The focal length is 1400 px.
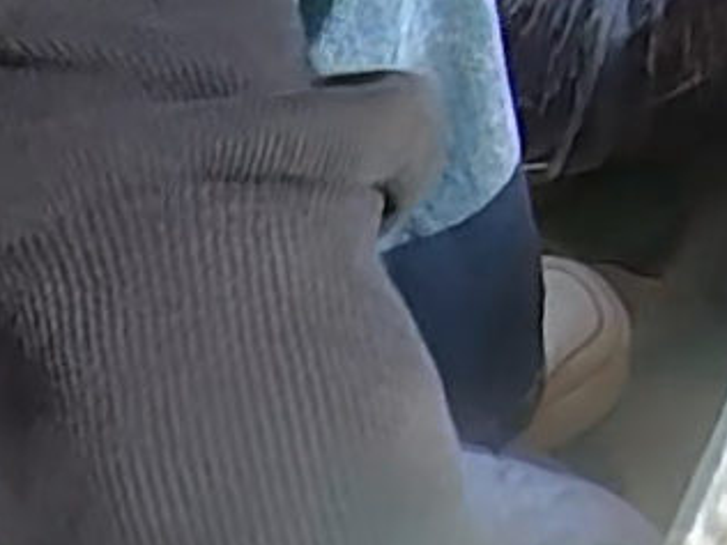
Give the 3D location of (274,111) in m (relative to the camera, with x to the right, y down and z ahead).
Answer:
(-0.012, -0.022, 0.193)

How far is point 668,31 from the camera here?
63.0 centimetres

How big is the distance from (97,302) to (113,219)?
11mm

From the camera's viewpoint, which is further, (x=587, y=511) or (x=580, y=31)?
(x=580, y=31)

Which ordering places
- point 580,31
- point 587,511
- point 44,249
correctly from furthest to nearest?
point 580,31 > point 587,511 > point 44,249

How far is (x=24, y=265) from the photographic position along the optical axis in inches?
7.54

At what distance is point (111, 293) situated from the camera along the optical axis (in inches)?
7.52

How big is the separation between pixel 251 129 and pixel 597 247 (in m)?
0.58

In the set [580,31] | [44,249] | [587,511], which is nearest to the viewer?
[44,249]

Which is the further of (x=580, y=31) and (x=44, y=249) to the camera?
(x=580, y=31)

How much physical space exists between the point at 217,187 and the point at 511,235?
0.30 m

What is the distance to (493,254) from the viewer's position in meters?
0.48

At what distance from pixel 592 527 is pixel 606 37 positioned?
0.26 meters

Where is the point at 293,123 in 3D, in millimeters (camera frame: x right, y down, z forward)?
(-10, -21, 194)

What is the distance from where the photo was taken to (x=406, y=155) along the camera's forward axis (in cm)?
20.7

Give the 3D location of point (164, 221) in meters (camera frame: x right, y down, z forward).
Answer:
(-0.027, -0.007, 0.192)

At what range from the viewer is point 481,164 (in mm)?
446

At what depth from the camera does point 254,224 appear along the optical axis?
0.639 feet

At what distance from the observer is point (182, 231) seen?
0.631 ft

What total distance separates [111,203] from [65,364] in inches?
0.90

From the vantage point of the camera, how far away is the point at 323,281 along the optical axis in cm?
20.0

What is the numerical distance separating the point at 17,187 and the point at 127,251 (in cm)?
1.7
